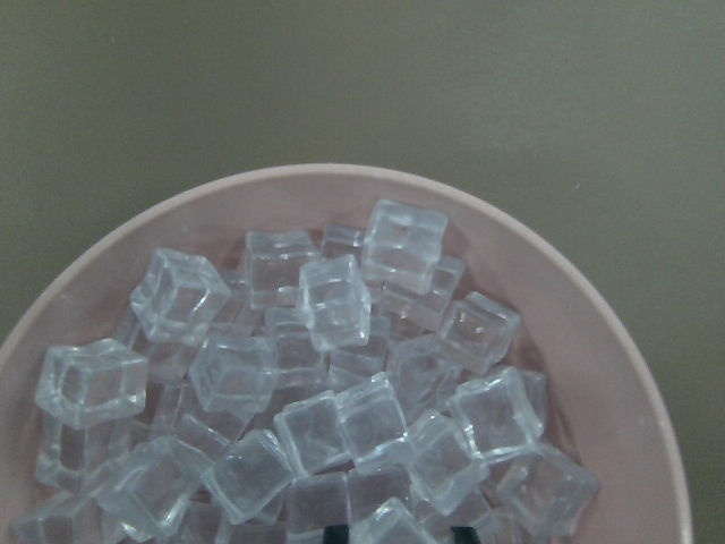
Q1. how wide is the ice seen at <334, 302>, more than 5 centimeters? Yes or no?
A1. no

